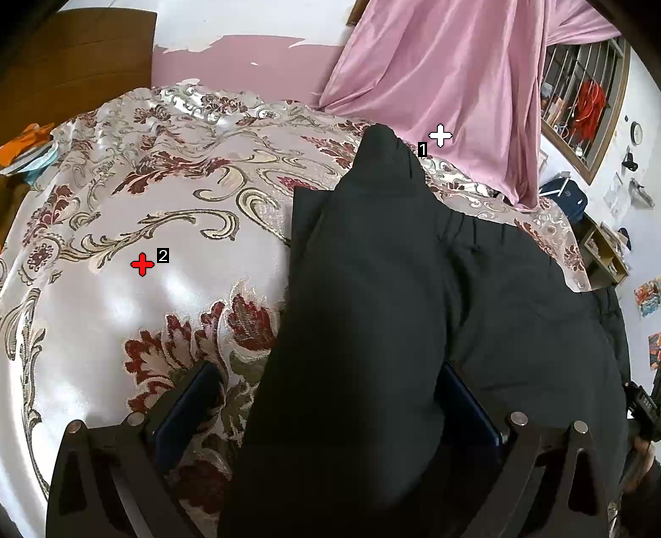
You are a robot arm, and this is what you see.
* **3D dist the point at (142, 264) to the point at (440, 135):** 118 centimetres
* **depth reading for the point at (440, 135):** 96 centimetres
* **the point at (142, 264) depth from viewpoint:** 12 centimetres
